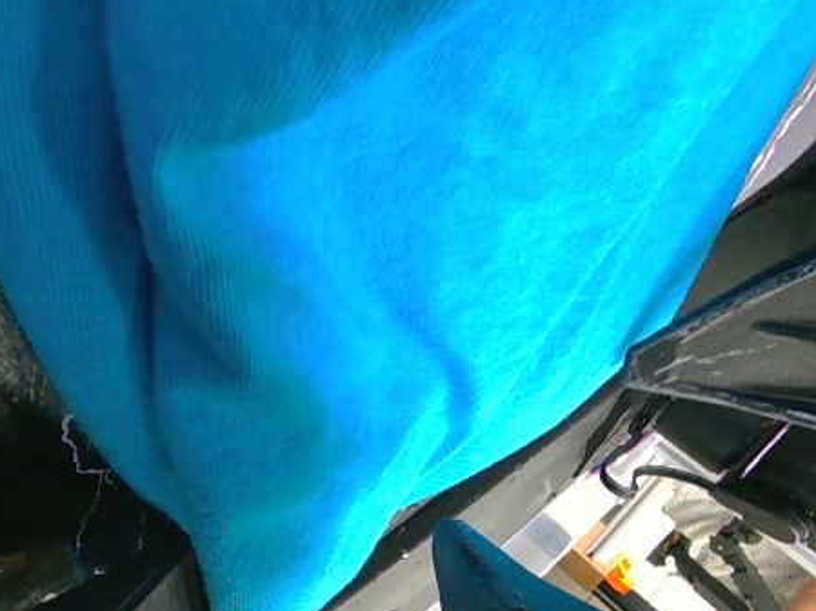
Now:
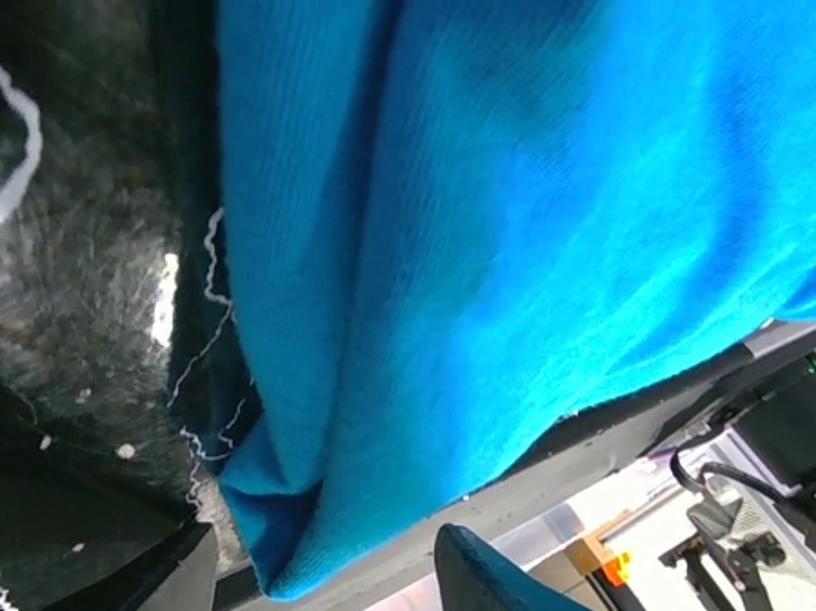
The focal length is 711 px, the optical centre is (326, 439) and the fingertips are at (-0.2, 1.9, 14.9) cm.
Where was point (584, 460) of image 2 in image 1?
[517, 493]
